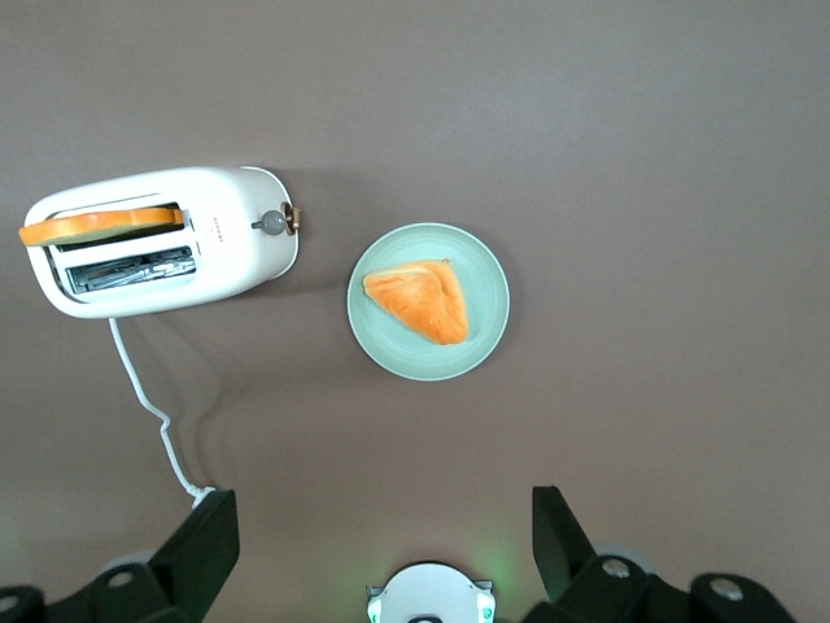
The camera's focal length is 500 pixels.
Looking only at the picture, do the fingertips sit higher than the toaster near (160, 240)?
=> No.
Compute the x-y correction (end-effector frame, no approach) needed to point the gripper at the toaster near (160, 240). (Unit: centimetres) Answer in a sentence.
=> Move 23.6cm to the left and 8.0cm up.
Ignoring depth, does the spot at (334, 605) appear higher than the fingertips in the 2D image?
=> No.
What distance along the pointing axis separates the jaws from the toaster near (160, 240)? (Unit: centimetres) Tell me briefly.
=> Roughly 32.3cm ahead of the tips.
